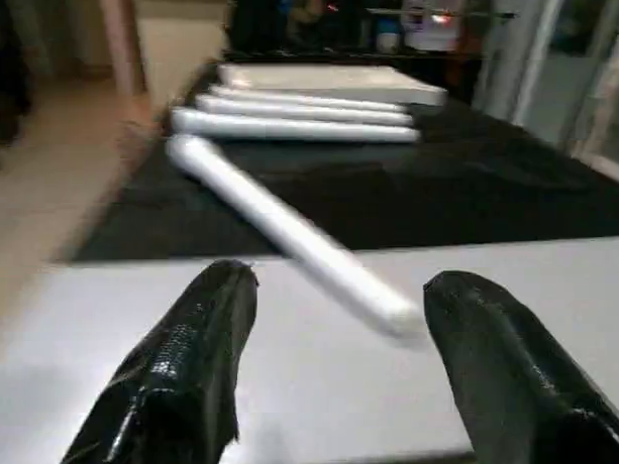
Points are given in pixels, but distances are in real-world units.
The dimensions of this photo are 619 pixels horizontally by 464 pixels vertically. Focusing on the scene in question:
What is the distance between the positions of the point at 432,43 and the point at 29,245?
6.540 feet

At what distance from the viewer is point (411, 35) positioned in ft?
6.297

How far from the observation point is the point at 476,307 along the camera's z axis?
0.265ft

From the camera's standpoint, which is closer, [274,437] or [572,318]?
[274,437]

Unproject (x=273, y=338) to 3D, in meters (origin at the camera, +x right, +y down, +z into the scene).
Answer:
(-0.024, 0.071, 0.265)

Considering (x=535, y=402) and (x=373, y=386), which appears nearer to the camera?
(x=535, y=402)

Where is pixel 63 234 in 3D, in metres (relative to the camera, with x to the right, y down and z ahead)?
(-1.033, 0.011, 1.665)

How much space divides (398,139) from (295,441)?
548 mm

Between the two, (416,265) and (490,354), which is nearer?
(490,354)

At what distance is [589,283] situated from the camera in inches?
12.92

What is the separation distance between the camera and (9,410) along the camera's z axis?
213 millimetres

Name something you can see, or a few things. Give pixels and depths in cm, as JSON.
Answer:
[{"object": "long tapered white tube leg", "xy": [283, 229], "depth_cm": 34.9}]

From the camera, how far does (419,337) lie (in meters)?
0.268

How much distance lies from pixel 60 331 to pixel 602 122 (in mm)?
1588

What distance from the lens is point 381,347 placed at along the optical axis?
0.260m

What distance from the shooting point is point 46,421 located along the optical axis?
0.682 ft

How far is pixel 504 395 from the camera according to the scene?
0.070 m
